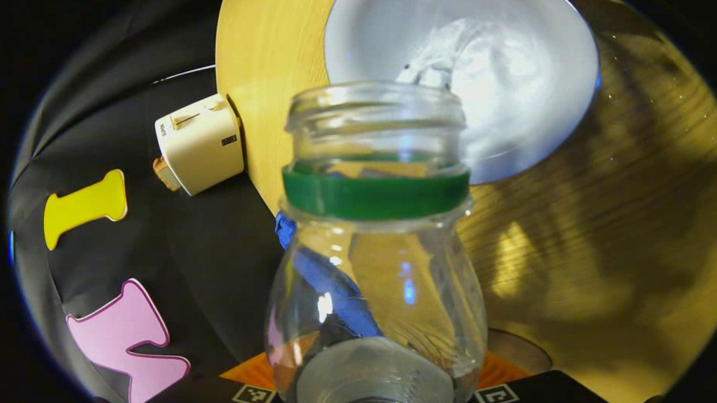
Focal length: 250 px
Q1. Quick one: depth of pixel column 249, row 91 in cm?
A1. 35.4

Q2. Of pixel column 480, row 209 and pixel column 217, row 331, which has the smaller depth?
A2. pixel column 480, row 209

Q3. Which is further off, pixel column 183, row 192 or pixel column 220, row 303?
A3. pixel column 183, row 192

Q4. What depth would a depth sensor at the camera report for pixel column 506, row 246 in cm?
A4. 14.6

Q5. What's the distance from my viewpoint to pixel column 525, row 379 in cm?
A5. 5.3

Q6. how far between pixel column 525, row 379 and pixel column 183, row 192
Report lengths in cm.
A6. 67.2

